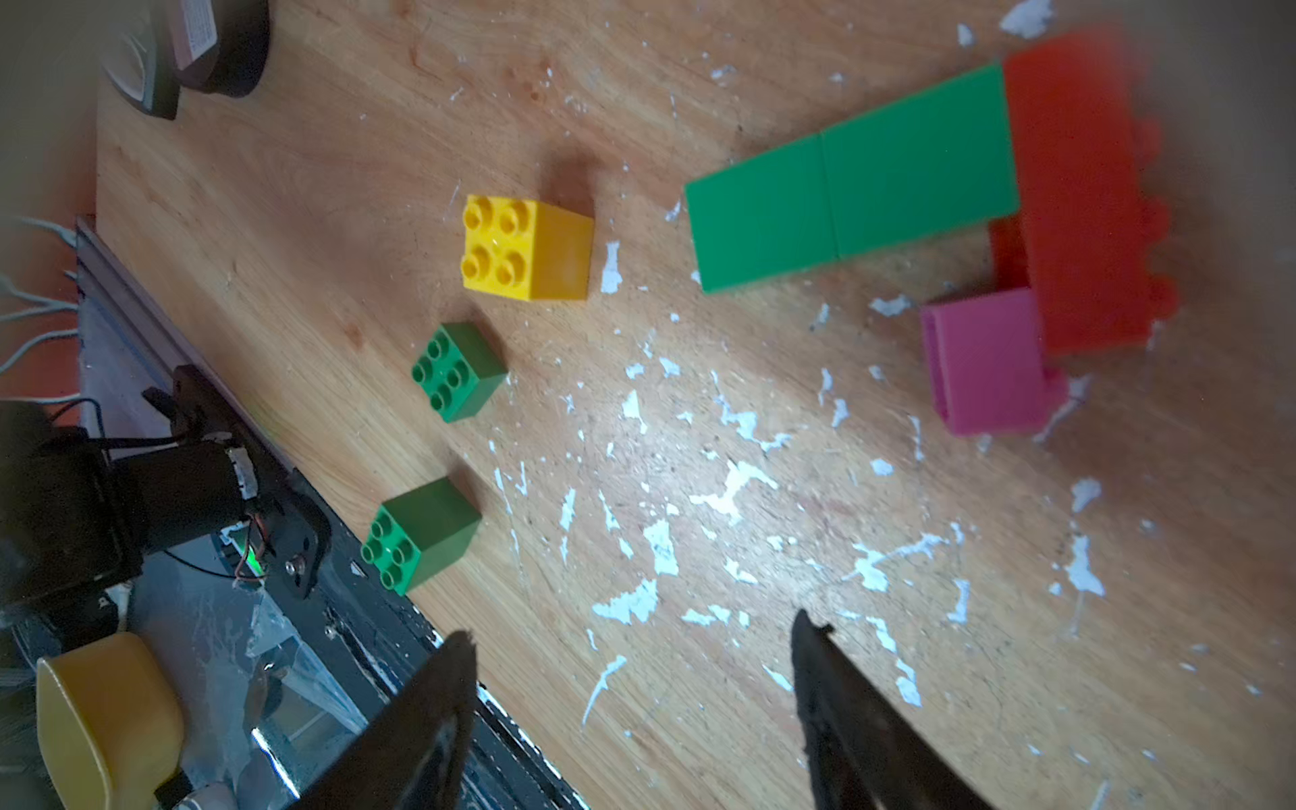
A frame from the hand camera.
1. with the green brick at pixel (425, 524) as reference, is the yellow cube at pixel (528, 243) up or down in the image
up
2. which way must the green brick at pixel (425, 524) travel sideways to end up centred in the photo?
right
